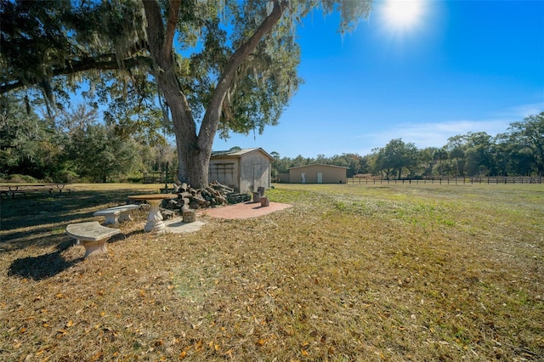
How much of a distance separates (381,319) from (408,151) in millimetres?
52302

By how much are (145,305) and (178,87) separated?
8833 mm

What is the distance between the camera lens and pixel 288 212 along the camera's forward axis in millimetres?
7941

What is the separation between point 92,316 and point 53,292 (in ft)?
3.33

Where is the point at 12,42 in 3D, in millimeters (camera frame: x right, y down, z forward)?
(-8302, -4443, 6695)

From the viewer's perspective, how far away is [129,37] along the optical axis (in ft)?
26.4

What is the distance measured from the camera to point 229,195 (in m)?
10.4

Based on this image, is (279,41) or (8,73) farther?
(279,41)

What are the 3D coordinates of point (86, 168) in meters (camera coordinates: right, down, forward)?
(-21.96, -1.46, 24.77)

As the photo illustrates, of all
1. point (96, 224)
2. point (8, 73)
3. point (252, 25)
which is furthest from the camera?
point (252, 25)

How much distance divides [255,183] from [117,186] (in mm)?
14486

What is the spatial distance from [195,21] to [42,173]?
92.6 ft

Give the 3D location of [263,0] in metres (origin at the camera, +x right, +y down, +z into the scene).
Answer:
(-0.38, -8.47, 9.82)

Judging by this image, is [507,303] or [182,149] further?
[182,149]

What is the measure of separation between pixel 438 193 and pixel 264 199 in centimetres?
1487

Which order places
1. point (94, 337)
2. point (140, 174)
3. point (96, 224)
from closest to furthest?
point (94, 337) < point (96, 224) < point (140, 174)

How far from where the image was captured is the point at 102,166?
24.9 metres

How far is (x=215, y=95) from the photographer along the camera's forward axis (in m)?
9.45

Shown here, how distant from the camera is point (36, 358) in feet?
6.15

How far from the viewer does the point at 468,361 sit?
1973 mm

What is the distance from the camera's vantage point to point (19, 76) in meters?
7.13

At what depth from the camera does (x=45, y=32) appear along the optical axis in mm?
7238

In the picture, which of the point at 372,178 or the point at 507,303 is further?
the point at 372,178
